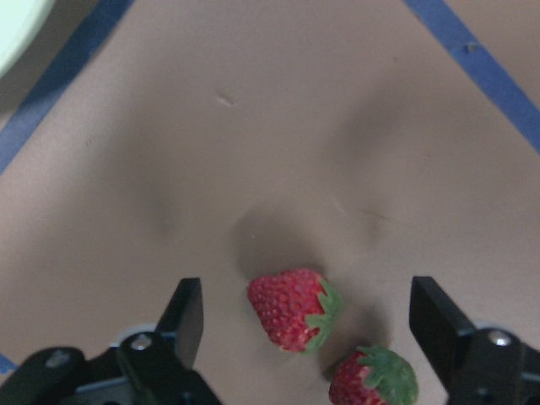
distance from fingertips to the pale green plate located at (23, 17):
13.5 centimetres
